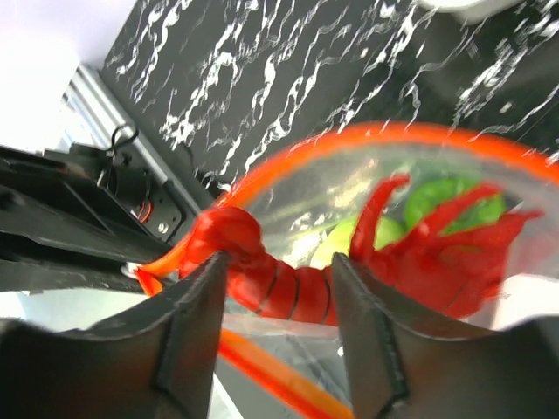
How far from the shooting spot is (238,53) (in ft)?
1.515

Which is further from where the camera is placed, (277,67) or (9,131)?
(9,131)

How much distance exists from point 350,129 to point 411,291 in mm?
242

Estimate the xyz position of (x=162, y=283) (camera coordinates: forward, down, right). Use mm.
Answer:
(171, 35, -60)

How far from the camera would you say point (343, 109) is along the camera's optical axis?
0.385 metres

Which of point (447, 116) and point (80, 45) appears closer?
point (447, 116)

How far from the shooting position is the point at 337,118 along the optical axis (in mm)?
388

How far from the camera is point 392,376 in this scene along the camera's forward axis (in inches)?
2.57

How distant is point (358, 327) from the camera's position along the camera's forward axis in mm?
93

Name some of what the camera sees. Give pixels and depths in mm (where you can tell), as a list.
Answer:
- red lobster (297, 292): 169 mm
- pale green cabbage (445, 196)

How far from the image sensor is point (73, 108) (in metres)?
0.642

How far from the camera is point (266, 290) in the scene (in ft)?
0.537

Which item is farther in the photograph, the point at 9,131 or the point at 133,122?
the point at 9,131

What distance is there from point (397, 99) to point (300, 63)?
13.2cm

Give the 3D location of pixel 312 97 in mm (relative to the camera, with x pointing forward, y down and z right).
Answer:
(405, -137, 35)

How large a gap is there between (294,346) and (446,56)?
350 millimetres

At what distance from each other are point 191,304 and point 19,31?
69.0 cm

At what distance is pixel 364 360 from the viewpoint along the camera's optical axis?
87 millimetres
